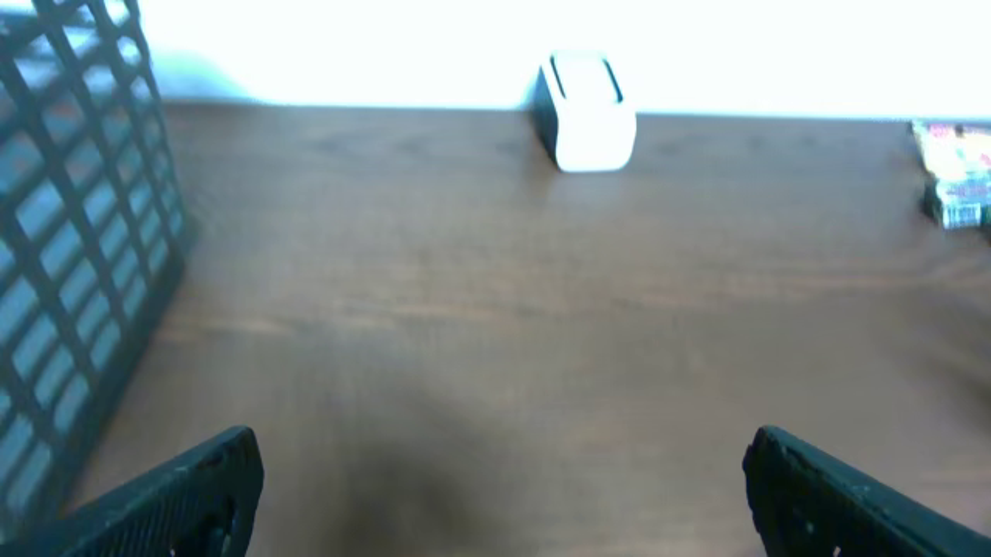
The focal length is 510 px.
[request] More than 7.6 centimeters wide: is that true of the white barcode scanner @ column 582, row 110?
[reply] yes
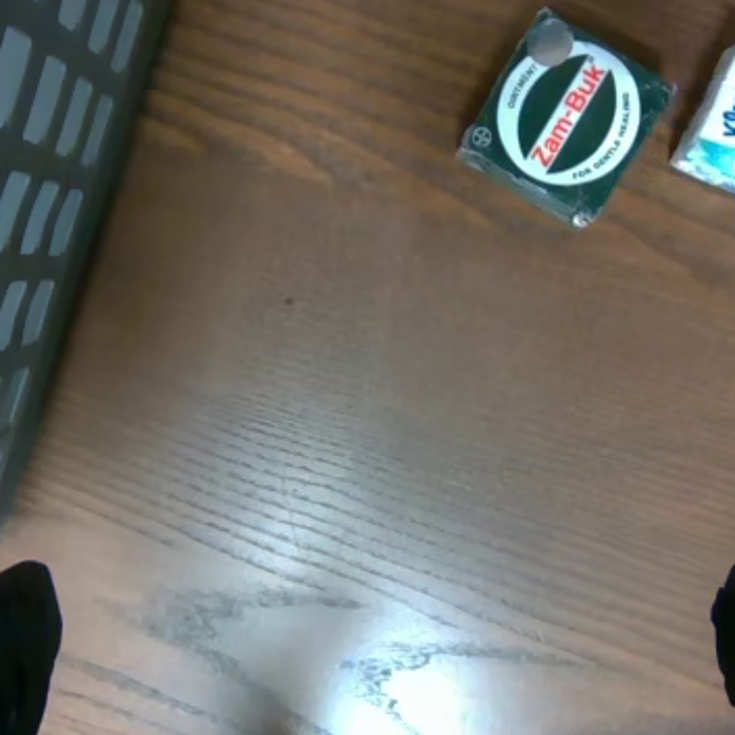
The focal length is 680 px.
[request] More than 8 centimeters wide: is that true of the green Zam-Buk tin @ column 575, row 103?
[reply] no
